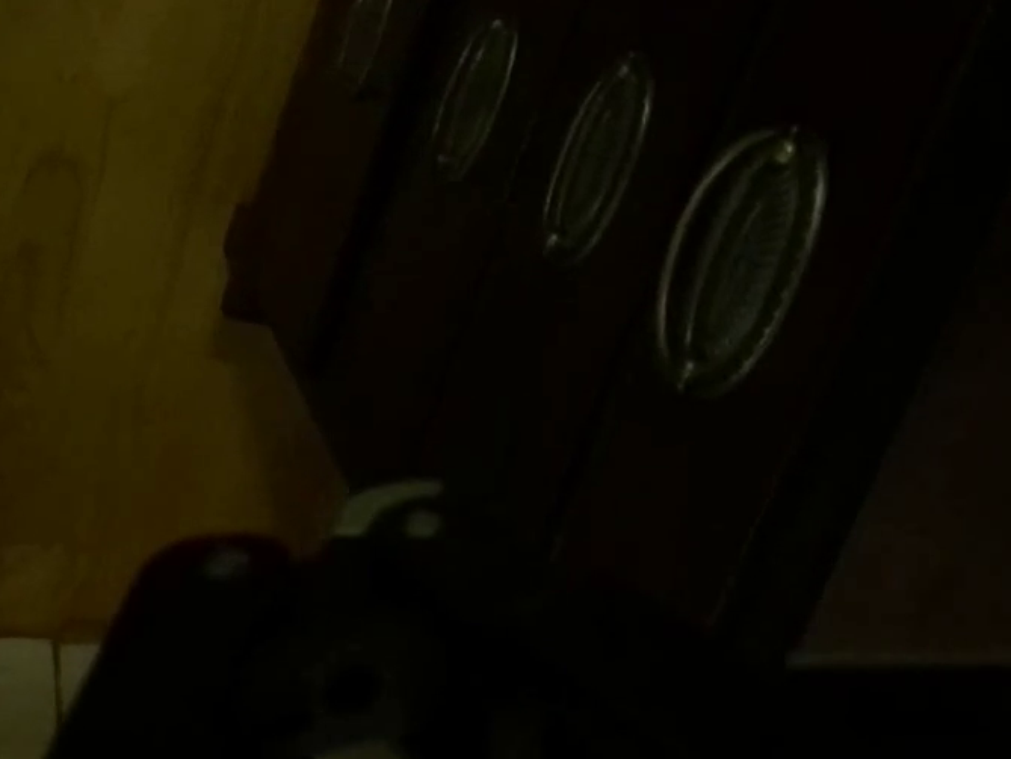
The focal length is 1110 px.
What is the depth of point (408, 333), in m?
0.647
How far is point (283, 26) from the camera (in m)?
1.007
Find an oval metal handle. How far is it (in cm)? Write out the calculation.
Position in the image: (741, 260)
Edges: (679, 392), (792, 127)
Size in pixels = √((792 − 679)² + (392 − 127)²) = 288 px
Real size ≈ 10.5 cm
Distance from the camera = focal length × real size ÷ size in pixels = 1110 × 10.5 ÷ 288 = 40.5 cm
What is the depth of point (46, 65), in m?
0.933
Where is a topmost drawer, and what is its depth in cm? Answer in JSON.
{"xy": [850, 82], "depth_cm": 37.2}
